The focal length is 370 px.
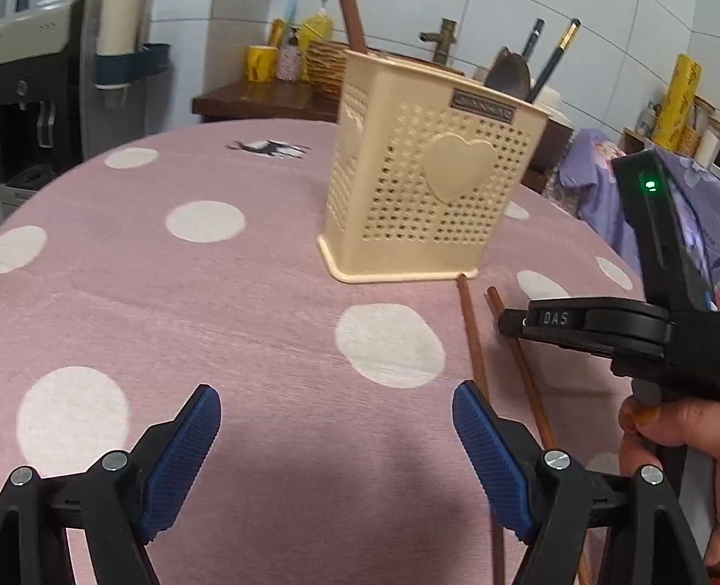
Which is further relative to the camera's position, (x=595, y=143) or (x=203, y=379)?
(x=595, y=143)

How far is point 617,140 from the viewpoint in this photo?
1004 mm

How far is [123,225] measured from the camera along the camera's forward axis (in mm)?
257

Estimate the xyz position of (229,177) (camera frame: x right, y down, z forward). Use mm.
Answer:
(-138, -122, 356)

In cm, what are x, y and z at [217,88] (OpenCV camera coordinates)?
(-33.7, -49.3, 72.9)

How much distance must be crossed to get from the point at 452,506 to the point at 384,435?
0.052 m

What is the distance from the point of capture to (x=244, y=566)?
111mm

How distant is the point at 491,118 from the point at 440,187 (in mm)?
58

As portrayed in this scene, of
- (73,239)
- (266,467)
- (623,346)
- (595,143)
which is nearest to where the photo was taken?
(623,346)

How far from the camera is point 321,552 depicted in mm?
123

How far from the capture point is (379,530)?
0.446 ft

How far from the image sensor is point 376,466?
0.528ft

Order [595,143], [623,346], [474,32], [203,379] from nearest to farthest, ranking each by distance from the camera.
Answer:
1. [623,346]
2. [203,379]
3. [595,143]
4. [474,32]

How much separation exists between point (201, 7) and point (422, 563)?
3.042 feet

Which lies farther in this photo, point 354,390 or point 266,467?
point 354,390

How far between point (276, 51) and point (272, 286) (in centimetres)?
89.3

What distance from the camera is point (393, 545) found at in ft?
0.431

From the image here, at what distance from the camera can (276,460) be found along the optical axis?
152 millimetres

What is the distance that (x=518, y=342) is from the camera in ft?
0.818

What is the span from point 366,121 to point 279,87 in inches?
30.91

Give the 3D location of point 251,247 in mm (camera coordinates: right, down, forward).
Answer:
(-83, -35, 270)

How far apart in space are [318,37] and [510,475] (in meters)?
1.110

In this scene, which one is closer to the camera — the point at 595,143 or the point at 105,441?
the point at 105,441
